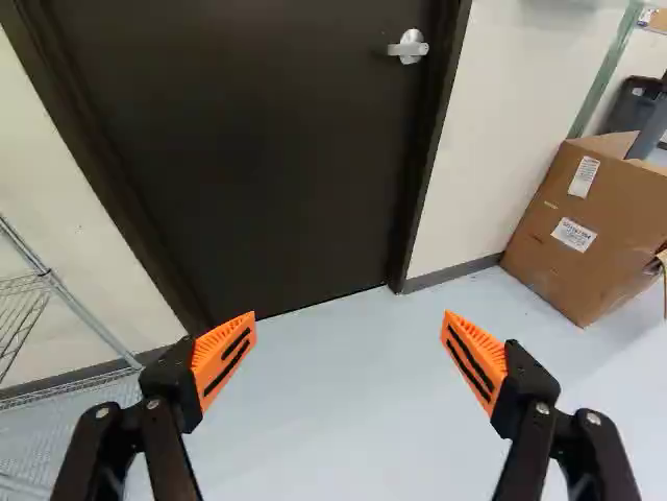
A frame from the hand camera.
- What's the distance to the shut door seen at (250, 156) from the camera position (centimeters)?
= 72.3
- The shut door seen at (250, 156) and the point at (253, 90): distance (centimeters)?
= 16.5
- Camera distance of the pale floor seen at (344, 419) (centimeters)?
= 86.9
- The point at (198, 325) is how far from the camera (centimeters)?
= 94.9
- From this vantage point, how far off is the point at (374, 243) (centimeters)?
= 107.4
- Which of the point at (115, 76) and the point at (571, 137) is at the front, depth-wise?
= point at (115, 76)
